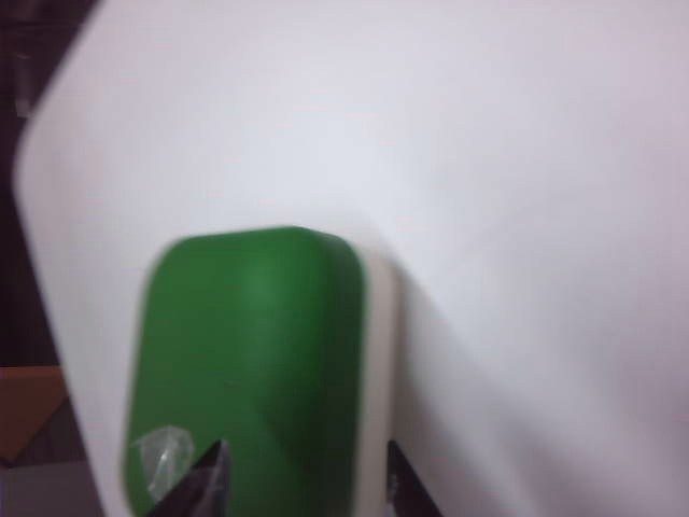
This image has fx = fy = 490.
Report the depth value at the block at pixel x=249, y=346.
Roughly 15 centimeters.

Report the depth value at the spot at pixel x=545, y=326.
Roughly 16 centimeters.

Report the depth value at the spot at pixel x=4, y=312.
Roughly 175 centimeters.

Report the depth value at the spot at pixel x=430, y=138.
Roughly 19 centimeters.

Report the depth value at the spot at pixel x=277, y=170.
Roughly 23 centimeters.

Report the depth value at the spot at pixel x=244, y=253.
Roughly 16 centimeters.

